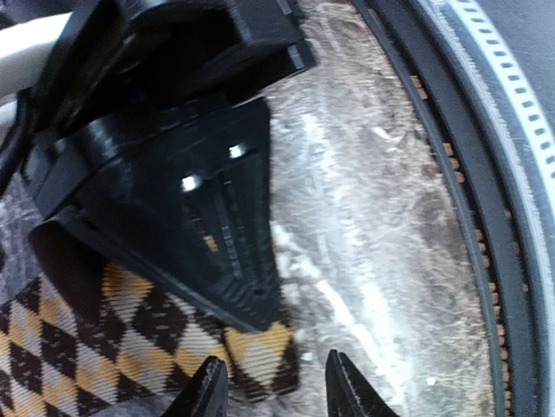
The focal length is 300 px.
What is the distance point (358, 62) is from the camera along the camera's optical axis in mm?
149

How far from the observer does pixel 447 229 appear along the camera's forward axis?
0.445ft

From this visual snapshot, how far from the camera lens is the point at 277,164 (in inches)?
5.39

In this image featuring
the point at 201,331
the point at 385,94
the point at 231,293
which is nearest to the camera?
the point at 231,293

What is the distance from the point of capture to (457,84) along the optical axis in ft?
0.496

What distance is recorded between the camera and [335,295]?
12.8 cm

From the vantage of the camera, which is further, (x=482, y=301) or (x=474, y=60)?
(x=474, y=60)

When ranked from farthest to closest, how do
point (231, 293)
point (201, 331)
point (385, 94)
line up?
1. point (385, 94)
2. point (201, 331)
3. point (231, 293)

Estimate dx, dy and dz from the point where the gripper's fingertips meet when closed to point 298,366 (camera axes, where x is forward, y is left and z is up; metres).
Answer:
(0.029, -0.010, -0.016)

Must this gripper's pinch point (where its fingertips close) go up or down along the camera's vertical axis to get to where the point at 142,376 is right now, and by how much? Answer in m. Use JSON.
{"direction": "down", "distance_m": 0.021}

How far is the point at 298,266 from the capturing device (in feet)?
0.426

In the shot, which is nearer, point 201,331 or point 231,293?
point 231,293

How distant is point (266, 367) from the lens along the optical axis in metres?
0.115

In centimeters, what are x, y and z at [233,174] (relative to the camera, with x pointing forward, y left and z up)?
(9.8, 1.2, 1.2)

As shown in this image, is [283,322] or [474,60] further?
[474,60]

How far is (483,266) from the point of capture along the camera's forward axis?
0.133 meters

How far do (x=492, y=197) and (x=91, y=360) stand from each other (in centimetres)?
23.0

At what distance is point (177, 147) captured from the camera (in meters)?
0.063

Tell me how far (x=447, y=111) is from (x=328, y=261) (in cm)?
11.3

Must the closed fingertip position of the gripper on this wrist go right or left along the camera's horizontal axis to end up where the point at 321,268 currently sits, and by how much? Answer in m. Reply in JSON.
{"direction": "right", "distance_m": 0.020}

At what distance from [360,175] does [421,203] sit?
0.036m

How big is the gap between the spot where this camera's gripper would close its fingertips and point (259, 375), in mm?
28

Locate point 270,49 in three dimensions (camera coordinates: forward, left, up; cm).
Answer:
(5.9, 0.0, 3.5)

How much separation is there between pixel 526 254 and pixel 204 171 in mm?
189

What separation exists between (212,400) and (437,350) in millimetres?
119

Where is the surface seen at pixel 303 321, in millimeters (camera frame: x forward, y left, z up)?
(126, -15, -49)

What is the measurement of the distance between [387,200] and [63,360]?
18.0 cm
